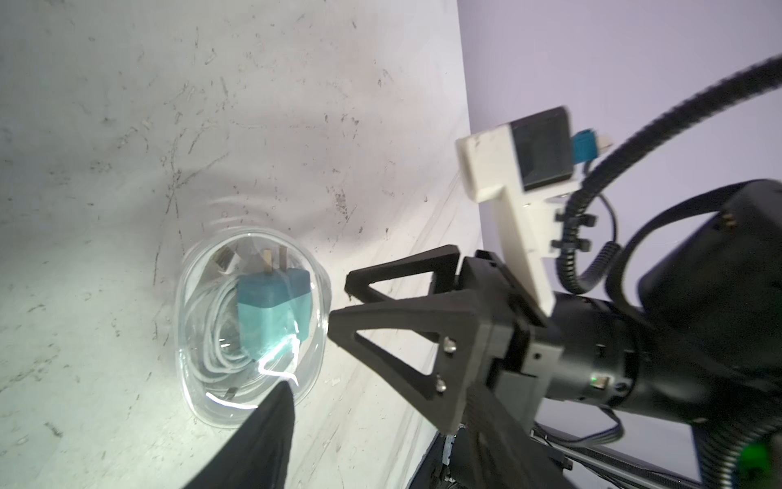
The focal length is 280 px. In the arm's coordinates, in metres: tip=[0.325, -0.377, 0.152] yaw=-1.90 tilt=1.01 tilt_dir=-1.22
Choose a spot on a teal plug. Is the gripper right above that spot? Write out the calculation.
Teal plug: pixel (273, 292)
Spot straight below the gripper: (245, 345)
Gap right in the image ≈ 0.010 m
Gap up in the image ≈ 0.028 m
Image right, in the arm's axes = (cos(yaw), sin(yaw)) = (cos(-1.90), sin(-1.90)) = (-0.323, -0.946)
Image up, in the arm's axes = (-sin(yaw), cos(yaw)) = (0.946, -0.323)
Move = gap right × image right + gap up × image up = 0.010 × (-0.323, -0.946) + 0.028 × (0.946, -0.323) = (0.023, -0.019) m
Goal = tip + move = (0.325, -0.377) + (0.023, -0.019) = (0.348, -0.396) m
Length of the move = √(0.023² + (-0.019)²) = 0.030 m
Lined up (within 0.02 m)? 0.030 ≥ 0.02, so no
